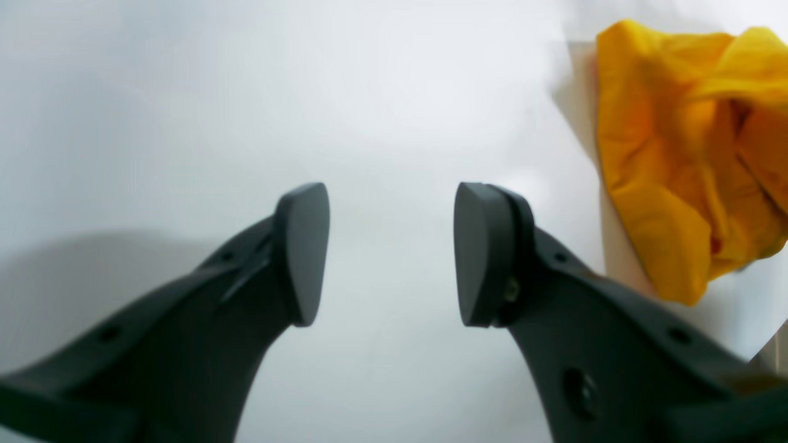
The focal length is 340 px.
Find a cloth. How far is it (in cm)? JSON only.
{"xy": [693, 128], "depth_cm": 21.4}
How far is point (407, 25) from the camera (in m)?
0.183
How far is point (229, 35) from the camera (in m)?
0.158
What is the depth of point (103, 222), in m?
0.139
